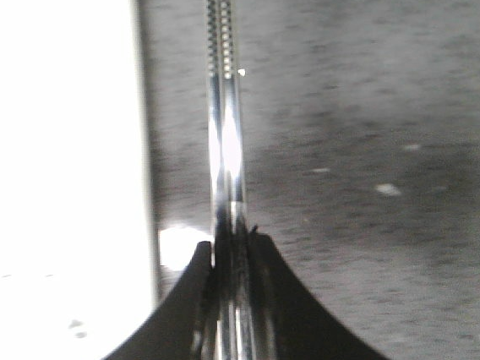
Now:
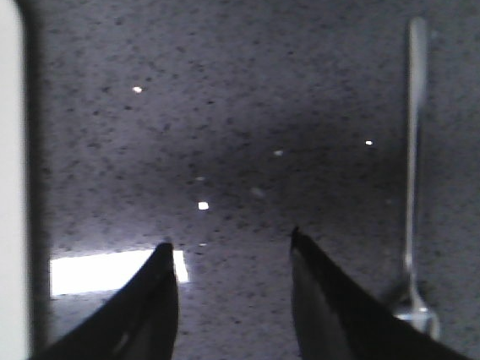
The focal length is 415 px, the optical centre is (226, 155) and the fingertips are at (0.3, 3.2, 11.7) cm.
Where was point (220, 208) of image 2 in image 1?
[345, 204]
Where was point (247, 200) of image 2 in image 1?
[374, 198]
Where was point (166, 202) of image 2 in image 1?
[285, 192]
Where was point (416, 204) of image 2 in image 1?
out of view
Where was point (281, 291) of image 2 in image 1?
[416, 301]
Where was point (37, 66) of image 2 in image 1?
[146, 43]
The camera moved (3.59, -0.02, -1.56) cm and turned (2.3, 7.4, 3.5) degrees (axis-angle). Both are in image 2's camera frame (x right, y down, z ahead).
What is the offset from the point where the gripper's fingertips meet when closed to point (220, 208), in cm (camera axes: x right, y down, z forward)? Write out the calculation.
Match in image 1: (345, 204)
Lens distortion: small
With the camera's turn undone = (345, 204) rotated by (-2.3, -7.4, -3.5) degrees = (292, 214)
Shift in x = 292 - 220 = 72 px
Pixels from centre = 292 - 226 = 66 px
Depth = (focal length · move right - pixels from centre · move ahead) / shift = (415 · 3.59 - 66 · (-1.56)) / 72 = (1489.85 - (-102.96)) / 72 = 1592.81 / 72 = 22.1 cm
Right of the camera = (x - centre x) · depth / focal length = (220 - 226) · 22.1 / 415 = -0.3 cm
Down from the camera = (y - centre y) · depth / focal length = (208 - 155) · 22.1 / 415 = 2.8 cm
Offset = (right, down, depth) - fingertips = (-0.3, 2.8, 22.1) - (0.3, 3.2, 11.7) = (-0.6, -0.4, 10.4) cm
Is that point where the fingertips would close? no
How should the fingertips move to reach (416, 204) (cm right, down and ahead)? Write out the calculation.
Match in image 1: out of view, so can't triangulate
Depth by eye ≈ 21.6 cm
Right of the camera = (x - centre x) · depth / focal length = (416 - 226) · 21.6 / 415 = 9.9 cm
Down from the camera = (y - centre y) · depth / focal length = (204 - 155) · 21.6 / 415 = 2.6 cm
Offset = (right, down, depth) - fingertips = (9.9, 2.6, 21.6) - (0.3, 3.2, 11.7) = (9.6, -0.6, 9.9) cm
Is that point where the fingertips would close? no
